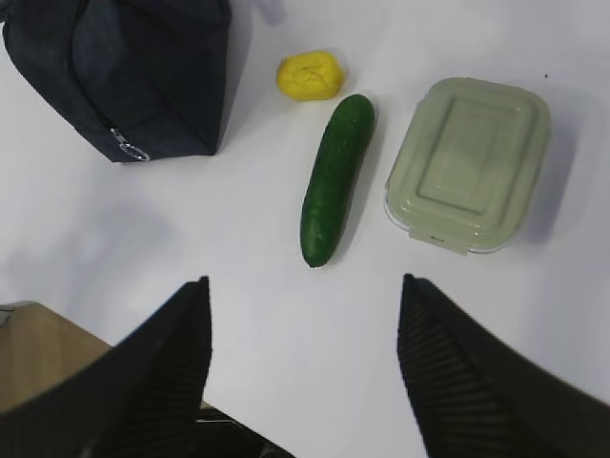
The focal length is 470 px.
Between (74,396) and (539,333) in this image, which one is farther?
(539,333)

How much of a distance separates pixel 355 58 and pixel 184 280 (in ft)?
0.968

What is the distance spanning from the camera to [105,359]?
82 millimetres

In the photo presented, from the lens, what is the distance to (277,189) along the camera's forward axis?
47.8cm

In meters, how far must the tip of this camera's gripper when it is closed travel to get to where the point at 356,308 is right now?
0.309

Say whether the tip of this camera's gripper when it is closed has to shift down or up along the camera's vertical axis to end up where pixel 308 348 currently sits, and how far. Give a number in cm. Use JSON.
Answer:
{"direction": "down", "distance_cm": 9.7}

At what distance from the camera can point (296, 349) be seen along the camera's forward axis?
0.421m

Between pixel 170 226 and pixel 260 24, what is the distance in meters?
0.260

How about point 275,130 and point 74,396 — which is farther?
point 275,130

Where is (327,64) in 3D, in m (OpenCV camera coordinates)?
(0.020, -0.146, 0.466)

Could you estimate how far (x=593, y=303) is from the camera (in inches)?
14.80

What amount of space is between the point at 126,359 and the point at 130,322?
0.421 m

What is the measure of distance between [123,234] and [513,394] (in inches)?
19.25

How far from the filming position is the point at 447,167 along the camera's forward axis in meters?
0.380

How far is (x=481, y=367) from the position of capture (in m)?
0.078

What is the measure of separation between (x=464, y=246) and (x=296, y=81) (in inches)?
9.10

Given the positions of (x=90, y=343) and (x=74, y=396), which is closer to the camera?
(x=74, y=396)

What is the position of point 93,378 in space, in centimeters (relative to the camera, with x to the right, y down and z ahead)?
(-3.4, 2.7, 7.6)

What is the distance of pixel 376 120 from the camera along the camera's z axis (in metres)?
0.478

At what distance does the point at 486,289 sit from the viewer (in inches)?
15.71

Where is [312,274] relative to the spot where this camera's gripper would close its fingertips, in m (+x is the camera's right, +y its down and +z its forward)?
(0.006, 0.034, 0.319)

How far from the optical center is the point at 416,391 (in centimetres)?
10.6

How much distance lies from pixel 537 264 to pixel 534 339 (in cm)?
6.1

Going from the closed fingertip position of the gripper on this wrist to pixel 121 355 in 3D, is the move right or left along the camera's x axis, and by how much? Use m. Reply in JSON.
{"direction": "left", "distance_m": 0.032}

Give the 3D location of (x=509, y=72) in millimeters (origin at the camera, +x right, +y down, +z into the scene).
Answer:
(198, -136, 461)
